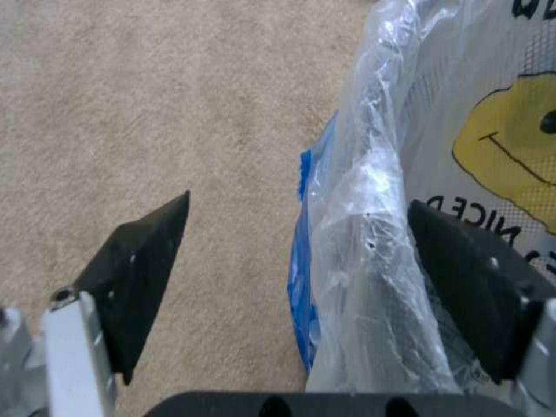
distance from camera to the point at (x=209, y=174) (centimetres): 39.8
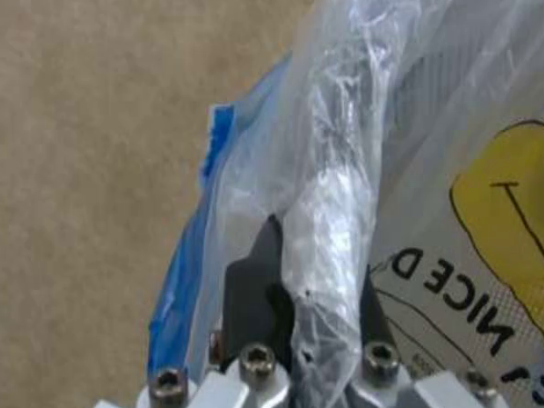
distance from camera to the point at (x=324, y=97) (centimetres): 12.5
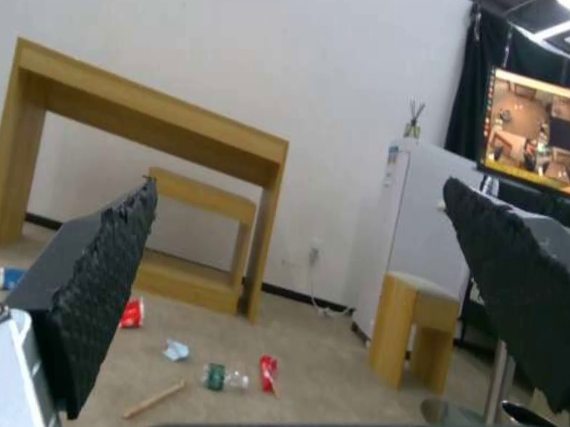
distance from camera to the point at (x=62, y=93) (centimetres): 167.2
